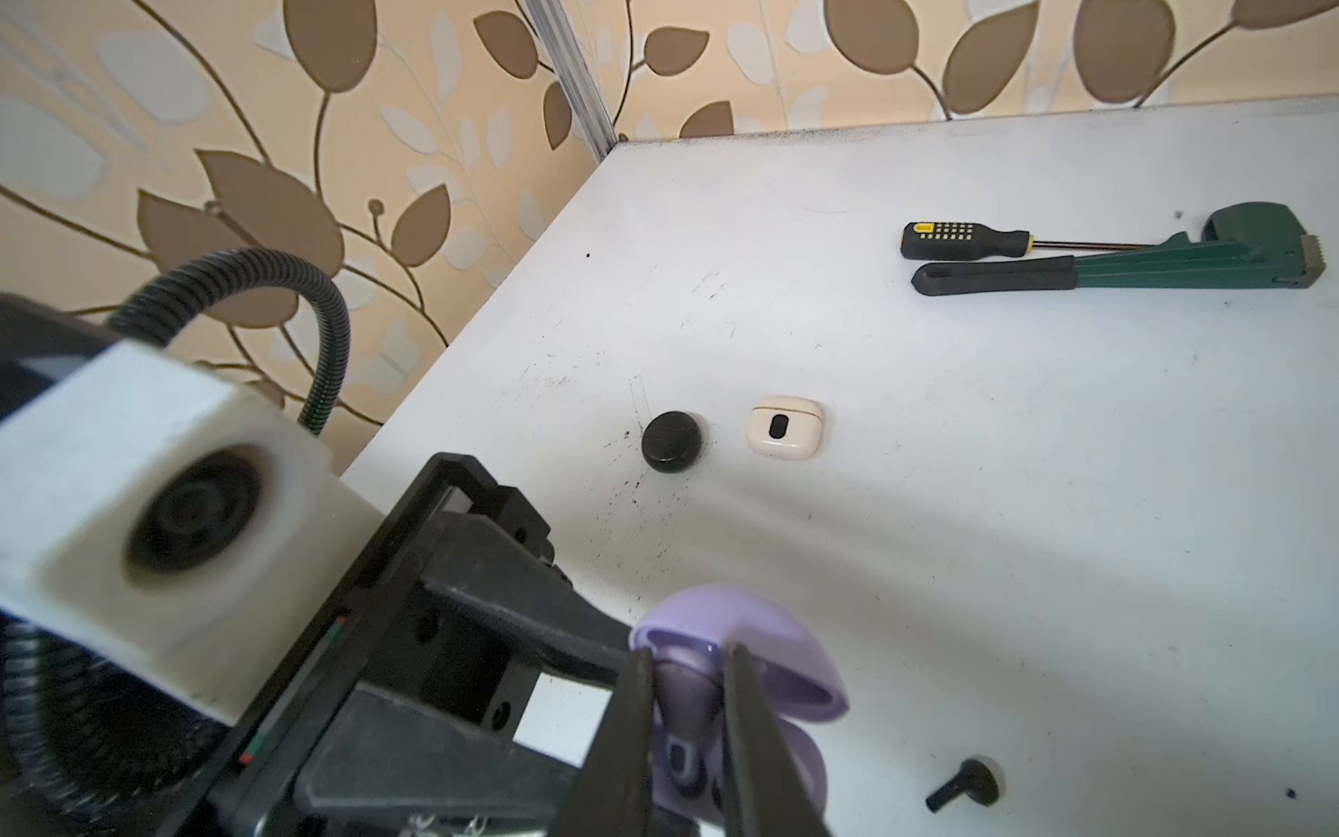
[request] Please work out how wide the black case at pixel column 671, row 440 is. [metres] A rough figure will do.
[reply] approx. 0.05 metres
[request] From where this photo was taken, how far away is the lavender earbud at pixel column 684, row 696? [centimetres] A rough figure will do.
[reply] approx. 9 centimetres
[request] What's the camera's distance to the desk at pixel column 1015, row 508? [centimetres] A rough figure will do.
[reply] approx. 28 centimetres
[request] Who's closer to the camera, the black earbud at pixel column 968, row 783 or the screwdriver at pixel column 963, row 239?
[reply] the black earbud
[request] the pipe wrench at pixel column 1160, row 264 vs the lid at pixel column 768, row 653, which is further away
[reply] the pipe wrench
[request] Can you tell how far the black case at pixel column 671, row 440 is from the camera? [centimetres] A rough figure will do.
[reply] approx. 37 centimetres
